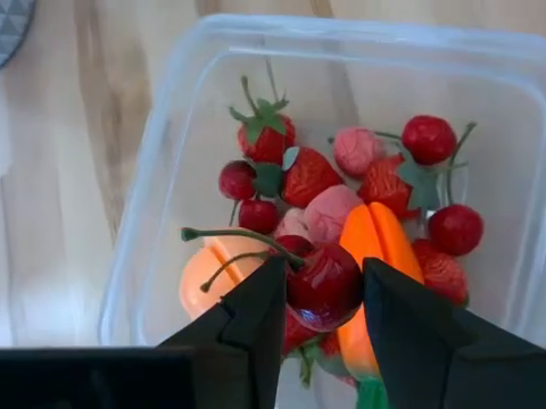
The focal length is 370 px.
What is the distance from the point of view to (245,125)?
19.0cm

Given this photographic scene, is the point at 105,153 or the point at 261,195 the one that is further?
the point at 105,153

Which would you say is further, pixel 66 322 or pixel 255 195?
pixel 66 322

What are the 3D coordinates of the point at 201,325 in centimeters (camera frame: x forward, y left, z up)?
(6.6, 1.3, -2.2)

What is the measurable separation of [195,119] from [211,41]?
0.058m

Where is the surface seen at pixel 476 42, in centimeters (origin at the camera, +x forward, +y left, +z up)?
(19.0, -10.8, 8.6)

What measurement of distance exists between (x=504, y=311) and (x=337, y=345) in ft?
0.288

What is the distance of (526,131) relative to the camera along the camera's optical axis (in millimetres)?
175

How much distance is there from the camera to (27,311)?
0.278 meters

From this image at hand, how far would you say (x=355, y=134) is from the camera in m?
0.178

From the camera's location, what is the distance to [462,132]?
0.188m

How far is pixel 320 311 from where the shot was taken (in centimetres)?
10.0

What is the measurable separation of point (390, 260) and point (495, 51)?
137 mm

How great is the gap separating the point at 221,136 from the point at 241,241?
0.101 meters

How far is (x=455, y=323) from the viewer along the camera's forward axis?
0.064 meters

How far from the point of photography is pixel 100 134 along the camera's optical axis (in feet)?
0.929

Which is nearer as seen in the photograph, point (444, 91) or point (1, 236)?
point (444, 91)
